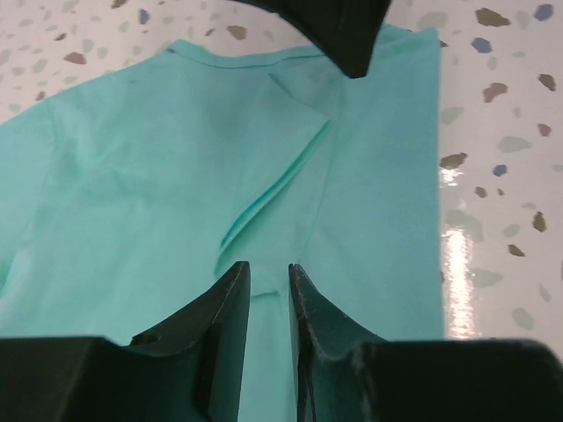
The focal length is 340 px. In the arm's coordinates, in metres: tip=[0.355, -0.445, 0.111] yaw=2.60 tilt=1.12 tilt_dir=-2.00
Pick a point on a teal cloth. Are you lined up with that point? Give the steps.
Teal cloth: at (186, 163)
Spot straight below the gripper: (305, 284)
Offset right in the picture ≈ -0.098 m
Offset up in the picture ≈ 0.100 m
Picture right, in the arm's axes = (cos(yaw), sin(yaw)) = (cos(2.60), sin(2.60)) = (-0.857, 0.516)
Picture up, in the arm's axes = (-sin(yaw), cos(yaw)) = (-0.516, -0.857)
Move = offset right × picture right + offset up × picture up = -0.098 × (-0.857, 0.516) + 0.100 × (-0.516, -0.857) = (0.032, -0.136) m
New position = tip + move = (0.355, -0.445) + (0.032, -0.136) = (0.387, -0.581) m
Length of the move = √(0.032² + (-0.136)²) = 0.140 m
Lined up (within 0.02 m)? 0.140 ≥ 0.02, so no
